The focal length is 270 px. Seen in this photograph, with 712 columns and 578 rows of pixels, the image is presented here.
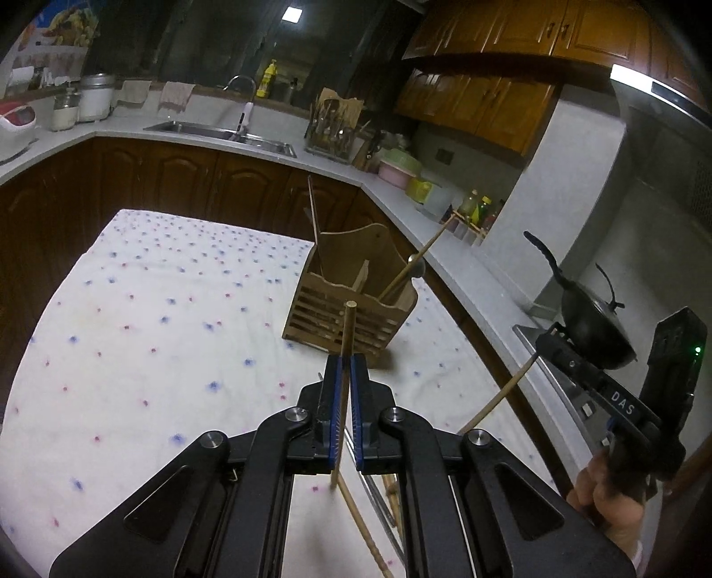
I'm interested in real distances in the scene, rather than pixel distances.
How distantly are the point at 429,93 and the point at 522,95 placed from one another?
727 mm

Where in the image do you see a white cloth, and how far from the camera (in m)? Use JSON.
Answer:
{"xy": [155, 312], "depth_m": 0.315}

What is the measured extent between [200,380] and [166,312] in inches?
4.70

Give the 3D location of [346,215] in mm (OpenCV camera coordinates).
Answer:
(20, -406, 1419)

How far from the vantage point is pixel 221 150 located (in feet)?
3.375

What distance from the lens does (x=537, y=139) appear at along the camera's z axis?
72.1 cm

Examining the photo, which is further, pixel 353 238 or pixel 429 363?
pixel 429 363

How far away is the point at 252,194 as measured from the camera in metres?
1.216

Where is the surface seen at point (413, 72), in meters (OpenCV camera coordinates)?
(0.506, -1.578, 1.455)

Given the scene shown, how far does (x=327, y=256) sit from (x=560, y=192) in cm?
86.3

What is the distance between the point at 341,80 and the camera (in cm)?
149.8

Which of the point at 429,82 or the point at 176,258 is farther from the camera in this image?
the point at 429,82

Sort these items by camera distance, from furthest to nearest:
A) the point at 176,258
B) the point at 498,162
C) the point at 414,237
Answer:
the point at 498,162, the point at 414,237, the point at 176,258

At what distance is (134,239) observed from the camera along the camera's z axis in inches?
15.71

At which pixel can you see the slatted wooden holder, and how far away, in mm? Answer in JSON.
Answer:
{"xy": [320, 295], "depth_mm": 340}

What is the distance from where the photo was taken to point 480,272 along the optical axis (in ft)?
2.890

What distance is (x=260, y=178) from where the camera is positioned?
1.175 m

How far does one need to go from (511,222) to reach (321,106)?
47.15 inches

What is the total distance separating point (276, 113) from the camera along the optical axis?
55.71 inches
